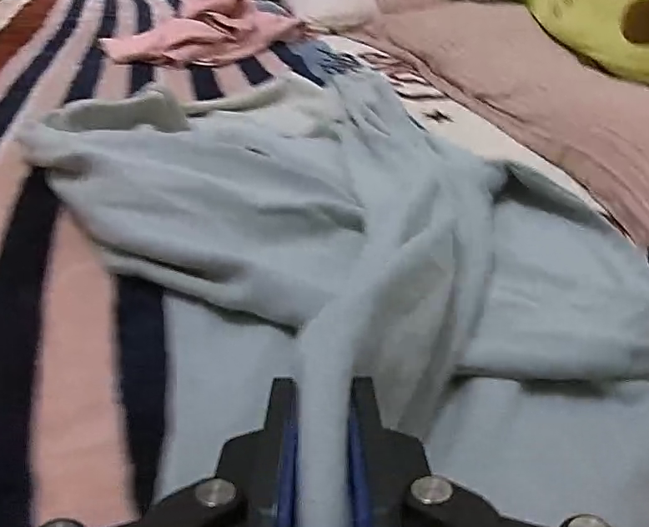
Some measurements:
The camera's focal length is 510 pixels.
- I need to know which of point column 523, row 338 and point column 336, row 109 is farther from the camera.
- Point column 336, row 109
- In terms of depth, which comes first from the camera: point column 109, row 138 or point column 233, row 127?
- Point column 109, row 138
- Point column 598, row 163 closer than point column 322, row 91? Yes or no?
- Yes
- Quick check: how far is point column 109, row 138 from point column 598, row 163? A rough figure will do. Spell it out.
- Four hundred six millimetres
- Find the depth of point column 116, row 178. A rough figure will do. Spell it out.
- Two hundred fifty-five millimetres
